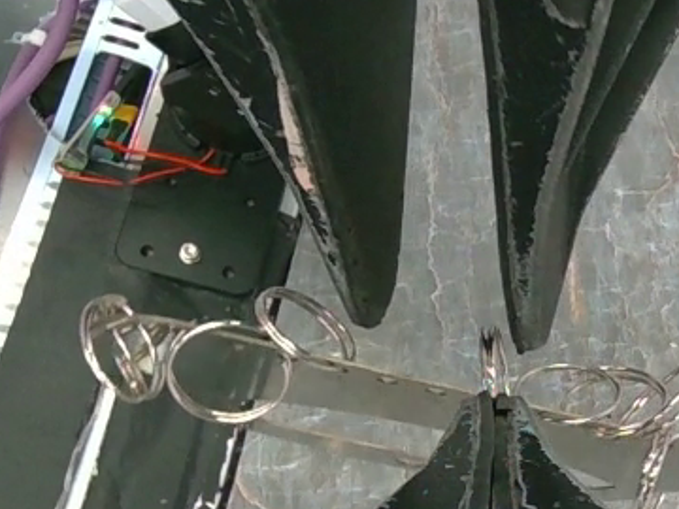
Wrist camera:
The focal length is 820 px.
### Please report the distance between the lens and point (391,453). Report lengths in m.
0.425m.

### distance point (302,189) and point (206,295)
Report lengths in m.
0.292m.

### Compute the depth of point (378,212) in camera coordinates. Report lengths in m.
0.167m.

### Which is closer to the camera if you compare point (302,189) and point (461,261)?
Point (302,189).

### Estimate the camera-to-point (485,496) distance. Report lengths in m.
0.096m.

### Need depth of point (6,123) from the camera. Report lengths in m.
0.450m.

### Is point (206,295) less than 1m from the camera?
Yes.

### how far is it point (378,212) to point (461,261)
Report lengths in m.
0.301m.

